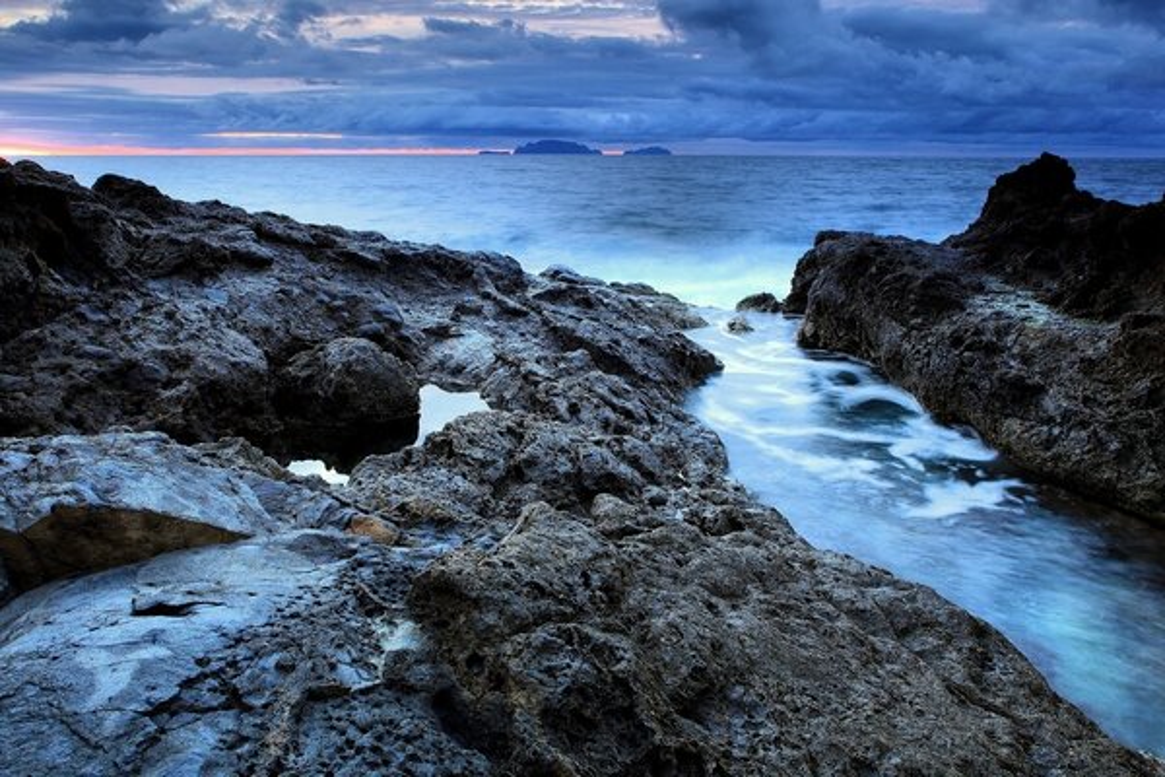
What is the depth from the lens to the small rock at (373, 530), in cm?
339.6
